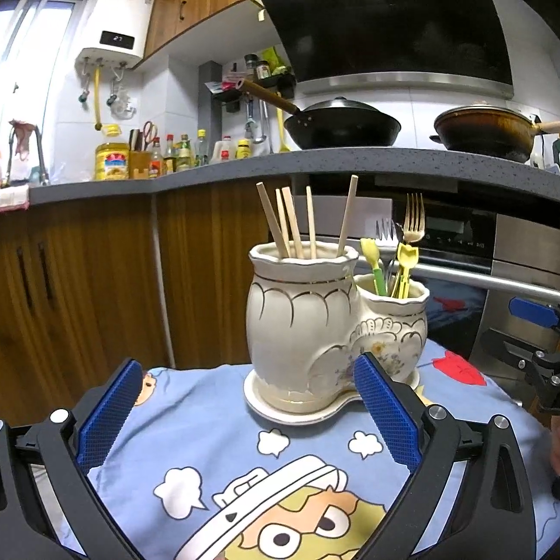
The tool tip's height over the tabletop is 0.11 meters.
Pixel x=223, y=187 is 0.22 meters above the tabletop.
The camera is 0.19 meters above the tabletop.
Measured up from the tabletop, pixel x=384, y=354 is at 0.07 meters.
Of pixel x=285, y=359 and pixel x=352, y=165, pixel x=285, y=359 is lower.
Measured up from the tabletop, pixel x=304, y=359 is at 0.08 meters.
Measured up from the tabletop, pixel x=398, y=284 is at 0.12 meters.
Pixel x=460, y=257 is 0.13 meters above the tabletop.
